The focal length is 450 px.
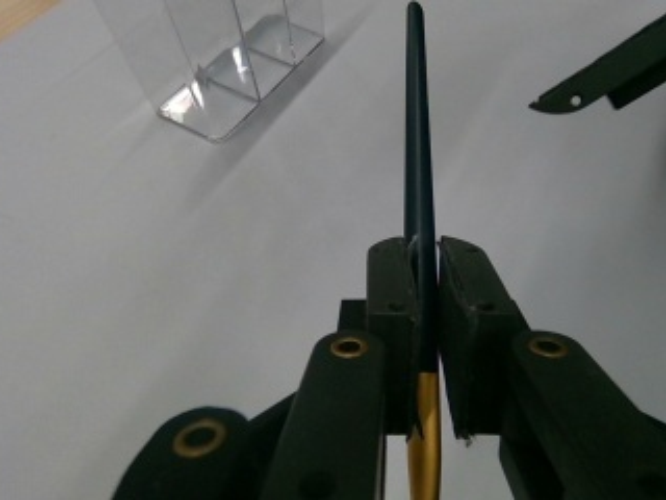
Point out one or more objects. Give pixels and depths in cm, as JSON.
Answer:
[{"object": "dark pencil", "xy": [417, 134], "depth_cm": 10.0}]

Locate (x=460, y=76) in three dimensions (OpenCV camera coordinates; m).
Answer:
(0.092, -0.124, 0.314)

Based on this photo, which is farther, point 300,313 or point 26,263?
point 26,263

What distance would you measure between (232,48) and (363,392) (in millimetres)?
252

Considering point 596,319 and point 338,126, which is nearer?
point 596,319

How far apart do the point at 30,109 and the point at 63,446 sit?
0.750 feet

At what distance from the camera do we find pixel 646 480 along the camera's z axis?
45 mm

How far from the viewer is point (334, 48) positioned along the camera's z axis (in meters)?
0.34

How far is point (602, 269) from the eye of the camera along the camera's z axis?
23.1 cm

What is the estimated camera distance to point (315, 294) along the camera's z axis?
0.783 ft

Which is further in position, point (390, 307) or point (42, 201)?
point (42, 201)

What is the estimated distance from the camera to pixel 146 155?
0.30 m

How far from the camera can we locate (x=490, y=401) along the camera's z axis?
0.07 meters

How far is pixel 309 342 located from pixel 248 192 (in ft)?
0.33

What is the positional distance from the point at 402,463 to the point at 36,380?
0.18 m

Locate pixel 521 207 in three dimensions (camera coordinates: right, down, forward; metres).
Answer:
(0.111, -0.025, 0.255)

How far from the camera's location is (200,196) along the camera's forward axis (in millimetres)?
276

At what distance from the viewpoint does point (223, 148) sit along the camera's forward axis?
29.4 cm
